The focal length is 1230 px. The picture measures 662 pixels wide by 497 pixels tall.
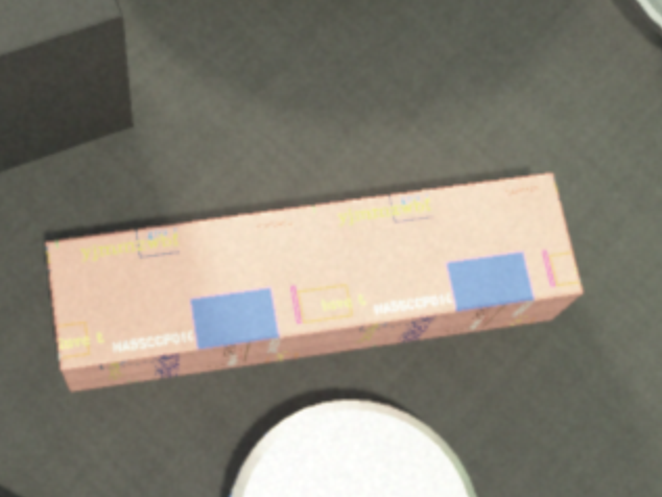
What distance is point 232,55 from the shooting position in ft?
1.613

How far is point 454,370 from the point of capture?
1.518 ft

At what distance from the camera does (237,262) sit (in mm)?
424

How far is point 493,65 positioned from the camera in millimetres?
504

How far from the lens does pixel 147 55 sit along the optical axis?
0.487m

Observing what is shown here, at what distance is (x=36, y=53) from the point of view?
15.36 inches
